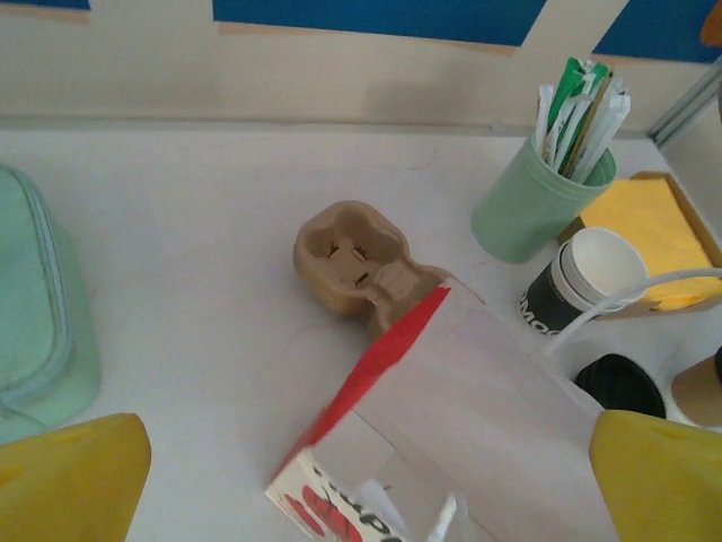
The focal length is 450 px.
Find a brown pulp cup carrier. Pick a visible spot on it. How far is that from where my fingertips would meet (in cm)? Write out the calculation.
Where the fingertips would meet: at (369, 435), depth ~ 9.4 cm
Brown pulp cup carrier: at (352, 259), depth ~ 49.3 cm
Ahead = object depth - fingertip depth = 49.3 - 9.4 = 39.9 cm
Right of the fingertips ~ -1.2 cm
Down from the fingertips ~ -4.7 cm
Distance = sqrt(ahead**2 + right**2 + down**2) = sqrt(39.9**2 + (-1.2)**2 + (-4.7)**2) = 40.2 cm
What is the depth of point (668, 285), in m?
0.58
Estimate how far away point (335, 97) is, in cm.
63.7
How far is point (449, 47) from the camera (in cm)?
60.5
